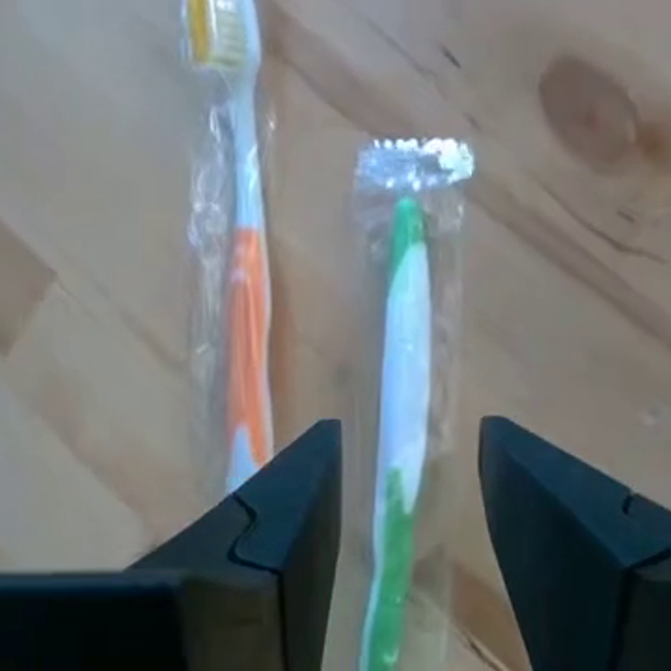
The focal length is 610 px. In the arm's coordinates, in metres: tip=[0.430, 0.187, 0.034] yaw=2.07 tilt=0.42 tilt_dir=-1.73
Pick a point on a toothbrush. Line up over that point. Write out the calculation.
Toothbrush: at (410, 304)
Where the gripper would land: (460, 399)
Gap right in the picture ~ -0.011 m
Gap up in the picture ~ 0.022 m
Picture right, in the arm's axes = (cos(yaw), sin(yaw)) = (cos(2.07), sin(2.07)) = (-0.479, 0.878)
Picture up, in the arm's axes = (-sin(yaw), cos(yaw)) = (-0.878, -0.479)
Move = gap right * picture right + gap up * picture up = -0.011 * (-0.479, 0.878) + 0.022 * (-0.878, -0.479) = (-0.014, -0.020) m
Target = tip + move = (0.430, 0.187) + (-0.014, -0.020) = (0.416, 0.167) m
Distance to move = sqrt((-0.014)**2 + (-0.020)**2) = 0.024 m
Lined up to begin with (within 0.02 m)? 0.024 >= 0.02, so no
